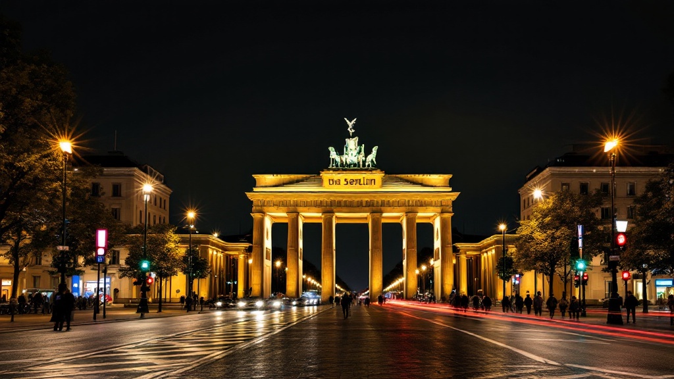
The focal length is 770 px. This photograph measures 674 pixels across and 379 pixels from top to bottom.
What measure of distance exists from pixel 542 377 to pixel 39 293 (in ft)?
197

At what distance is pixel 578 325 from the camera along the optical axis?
42.8 m

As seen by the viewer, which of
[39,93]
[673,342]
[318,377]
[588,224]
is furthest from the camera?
[588,224]

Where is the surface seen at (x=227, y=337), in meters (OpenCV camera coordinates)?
(-4.15, 5.60, 29.30)

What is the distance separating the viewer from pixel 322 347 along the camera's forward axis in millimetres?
23688

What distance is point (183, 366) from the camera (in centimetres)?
1759

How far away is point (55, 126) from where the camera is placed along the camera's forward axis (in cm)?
4800

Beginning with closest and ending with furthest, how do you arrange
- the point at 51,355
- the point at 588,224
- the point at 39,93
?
the point at 51,355
the point at 39,93
the point at 588,224

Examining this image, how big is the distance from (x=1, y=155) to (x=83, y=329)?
31.6 feet

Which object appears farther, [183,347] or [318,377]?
[183,347]

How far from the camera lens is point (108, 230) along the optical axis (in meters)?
58.5

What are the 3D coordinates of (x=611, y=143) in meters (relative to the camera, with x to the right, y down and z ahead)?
(15.09, -2.55, 42.47)

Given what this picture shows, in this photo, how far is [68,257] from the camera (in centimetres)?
4856

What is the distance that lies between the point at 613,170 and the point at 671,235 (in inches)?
268

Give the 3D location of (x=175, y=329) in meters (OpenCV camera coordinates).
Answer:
(-7.50, 6.52, 35.88)

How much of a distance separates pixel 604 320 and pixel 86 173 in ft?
119

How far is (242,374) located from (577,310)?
128ft

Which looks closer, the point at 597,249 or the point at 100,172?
the point at 100,172

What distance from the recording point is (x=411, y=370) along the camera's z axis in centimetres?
1683

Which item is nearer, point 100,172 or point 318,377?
point 318,377

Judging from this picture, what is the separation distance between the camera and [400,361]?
61.9 ft

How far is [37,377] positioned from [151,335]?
1602 centimetres

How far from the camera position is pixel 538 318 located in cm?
5444
